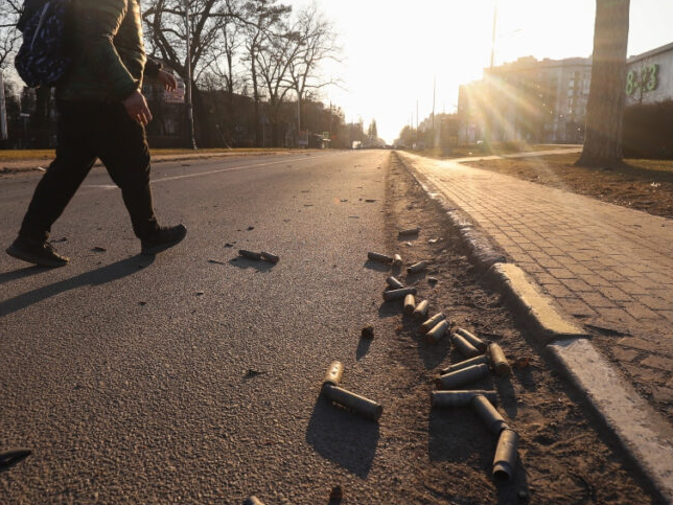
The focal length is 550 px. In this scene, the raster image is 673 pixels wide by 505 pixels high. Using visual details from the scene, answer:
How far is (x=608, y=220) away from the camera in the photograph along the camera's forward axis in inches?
250

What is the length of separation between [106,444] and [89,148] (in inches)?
105

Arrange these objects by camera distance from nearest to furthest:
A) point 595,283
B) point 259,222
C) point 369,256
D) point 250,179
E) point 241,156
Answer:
point 595,283, point 369,256, point 259,222, point 250,179, point 241,156

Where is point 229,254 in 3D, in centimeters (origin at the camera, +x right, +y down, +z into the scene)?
(-92, 2, 465)

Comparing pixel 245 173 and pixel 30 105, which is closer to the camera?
pixel 245 173

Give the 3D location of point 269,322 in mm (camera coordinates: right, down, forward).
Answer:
(-370, 376, 2983)

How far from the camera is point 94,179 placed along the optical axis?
11.5m

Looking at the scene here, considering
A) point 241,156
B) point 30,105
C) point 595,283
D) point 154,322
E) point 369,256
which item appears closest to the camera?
point 154,322

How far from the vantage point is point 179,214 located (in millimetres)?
6788

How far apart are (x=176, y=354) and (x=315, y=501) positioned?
1.15 m

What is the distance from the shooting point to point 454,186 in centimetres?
1040

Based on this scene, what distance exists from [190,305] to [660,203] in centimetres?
690

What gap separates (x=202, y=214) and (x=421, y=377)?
4.95 m

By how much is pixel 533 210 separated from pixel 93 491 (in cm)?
644

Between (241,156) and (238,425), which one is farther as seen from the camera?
(241,156)

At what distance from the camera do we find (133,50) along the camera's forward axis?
151 inches

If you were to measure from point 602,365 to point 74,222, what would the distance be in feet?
17.6

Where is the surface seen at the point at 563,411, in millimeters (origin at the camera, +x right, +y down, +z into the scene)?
(816, 574, 2127)

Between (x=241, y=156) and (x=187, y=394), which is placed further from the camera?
(x=241, y=156)

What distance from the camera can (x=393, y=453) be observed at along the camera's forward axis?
1.82 m

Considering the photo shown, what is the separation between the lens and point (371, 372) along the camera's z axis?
2428 mm

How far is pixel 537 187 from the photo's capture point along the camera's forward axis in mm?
10191

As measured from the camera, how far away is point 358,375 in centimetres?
238
